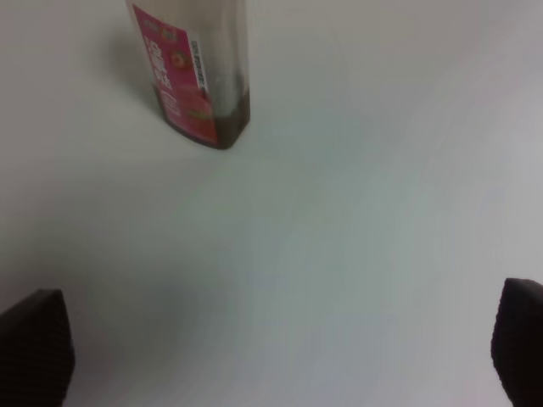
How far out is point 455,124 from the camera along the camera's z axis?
1.144ft

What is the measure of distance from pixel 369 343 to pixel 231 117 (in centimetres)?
14.9

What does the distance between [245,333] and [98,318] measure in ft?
0.256

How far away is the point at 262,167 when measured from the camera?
32.5 cm

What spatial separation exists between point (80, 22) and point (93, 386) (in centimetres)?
25.8

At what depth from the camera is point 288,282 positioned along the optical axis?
28.8cm

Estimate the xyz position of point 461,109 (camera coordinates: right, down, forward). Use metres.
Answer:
(0.128, -0.064, 0.355)

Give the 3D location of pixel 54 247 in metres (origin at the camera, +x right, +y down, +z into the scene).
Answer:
(-0.123, 0.024, 0.293)

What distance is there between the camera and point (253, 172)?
12.71 inches

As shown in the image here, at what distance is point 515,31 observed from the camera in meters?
0.394

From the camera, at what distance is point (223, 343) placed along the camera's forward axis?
0.887 ft

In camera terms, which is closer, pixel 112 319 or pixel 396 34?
pixel 112 319

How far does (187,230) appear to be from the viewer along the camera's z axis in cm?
30.1

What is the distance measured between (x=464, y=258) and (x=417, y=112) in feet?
0.352

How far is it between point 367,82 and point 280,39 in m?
0.072

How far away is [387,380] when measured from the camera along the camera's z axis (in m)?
0.265

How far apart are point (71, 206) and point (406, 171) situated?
20.5 cm

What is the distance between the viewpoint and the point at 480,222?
12.31 inches

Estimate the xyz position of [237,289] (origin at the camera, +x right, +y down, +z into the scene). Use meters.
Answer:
(-0.020, 0.047, 0.285)

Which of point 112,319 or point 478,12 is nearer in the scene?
point 112,319
